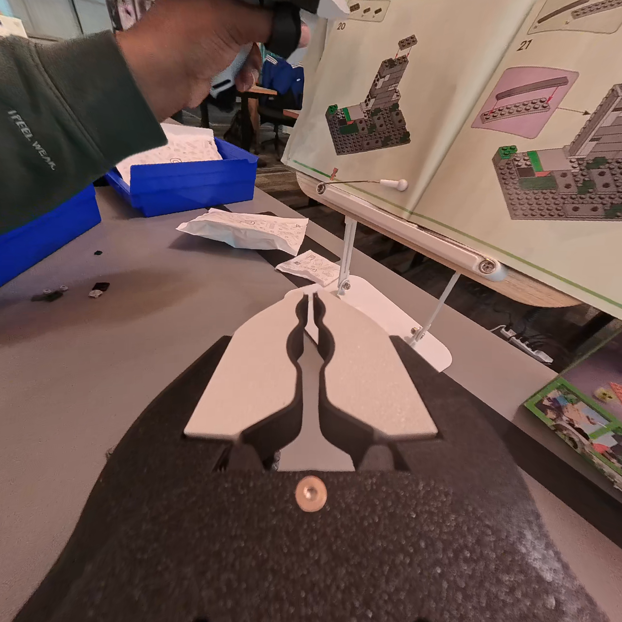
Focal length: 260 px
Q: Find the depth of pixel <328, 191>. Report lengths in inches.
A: Roughly 11.5 in.
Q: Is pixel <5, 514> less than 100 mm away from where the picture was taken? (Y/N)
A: N
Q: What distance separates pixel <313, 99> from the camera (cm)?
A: Pixel <313, 99> sits about 31.1 cm away.
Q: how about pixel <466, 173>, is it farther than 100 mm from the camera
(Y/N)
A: Y
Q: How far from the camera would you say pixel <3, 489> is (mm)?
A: Close to 199 mm.
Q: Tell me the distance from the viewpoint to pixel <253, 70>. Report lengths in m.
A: I'd estimate 0.247 m.
